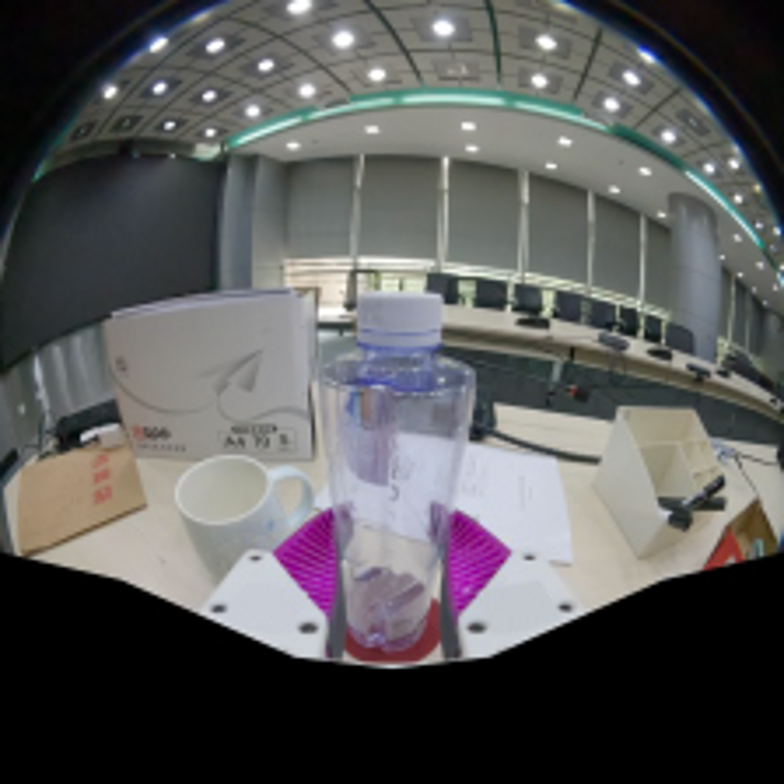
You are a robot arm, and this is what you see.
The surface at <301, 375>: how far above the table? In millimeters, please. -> 124
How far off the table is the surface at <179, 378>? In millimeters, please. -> 126
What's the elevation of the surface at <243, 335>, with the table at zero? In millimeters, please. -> 175
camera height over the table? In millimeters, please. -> 246
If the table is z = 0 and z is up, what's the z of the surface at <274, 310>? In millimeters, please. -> 201
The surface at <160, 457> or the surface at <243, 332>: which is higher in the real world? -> surface at <243, 332>
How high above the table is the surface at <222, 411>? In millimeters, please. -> 79
